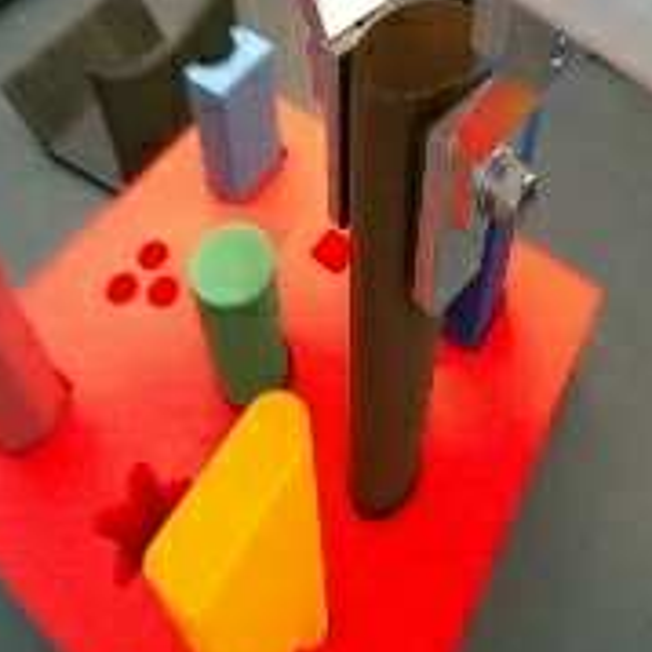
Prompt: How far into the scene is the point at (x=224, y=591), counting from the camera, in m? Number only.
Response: 0.113

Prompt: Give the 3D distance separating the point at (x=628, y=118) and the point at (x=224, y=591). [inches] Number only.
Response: 16.5

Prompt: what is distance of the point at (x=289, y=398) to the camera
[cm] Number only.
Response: 12.6

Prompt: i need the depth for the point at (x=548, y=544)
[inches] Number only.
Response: 10.3

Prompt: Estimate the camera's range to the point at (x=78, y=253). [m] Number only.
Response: 0.291

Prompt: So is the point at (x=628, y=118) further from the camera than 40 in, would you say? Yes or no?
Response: no

